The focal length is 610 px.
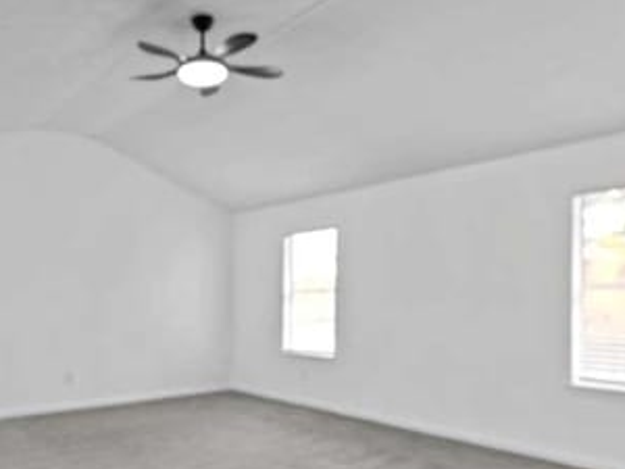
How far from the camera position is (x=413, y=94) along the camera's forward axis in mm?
4983

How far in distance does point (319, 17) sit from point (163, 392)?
4.97m

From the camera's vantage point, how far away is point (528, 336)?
5.37 metres

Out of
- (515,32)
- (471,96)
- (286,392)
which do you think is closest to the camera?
(515,32)

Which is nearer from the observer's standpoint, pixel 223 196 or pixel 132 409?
pixel 132 409

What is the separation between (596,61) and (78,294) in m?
5.19

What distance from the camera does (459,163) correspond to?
5911 mm

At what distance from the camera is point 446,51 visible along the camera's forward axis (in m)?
4.38

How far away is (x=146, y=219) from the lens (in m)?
7.36

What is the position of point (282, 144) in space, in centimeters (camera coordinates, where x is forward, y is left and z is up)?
(620, 34, 86)

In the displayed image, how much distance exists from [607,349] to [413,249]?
1914 millimetres

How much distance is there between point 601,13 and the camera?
12.7 ft

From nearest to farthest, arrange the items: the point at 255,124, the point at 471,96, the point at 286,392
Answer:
the point at 471,96, the point at 255,124, the point at 286,392

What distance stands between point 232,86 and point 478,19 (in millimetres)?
1997

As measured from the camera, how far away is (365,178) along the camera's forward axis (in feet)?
21.6

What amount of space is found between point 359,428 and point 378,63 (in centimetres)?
335

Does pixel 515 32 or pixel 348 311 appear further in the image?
pixel 348 311

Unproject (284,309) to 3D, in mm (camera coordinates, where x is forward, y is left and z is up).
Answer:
(7667, 388, -963)

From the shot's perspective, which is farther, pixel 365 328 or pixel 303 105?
pixel 365 328

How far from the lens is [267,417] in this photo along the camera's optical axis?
6.30 meters

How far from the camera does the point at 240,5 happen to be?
12.5 feet

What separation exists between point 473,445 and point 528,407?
57 centimetres

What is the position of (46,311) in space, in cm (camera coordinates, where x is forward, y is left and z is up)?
(625, 293, -84)
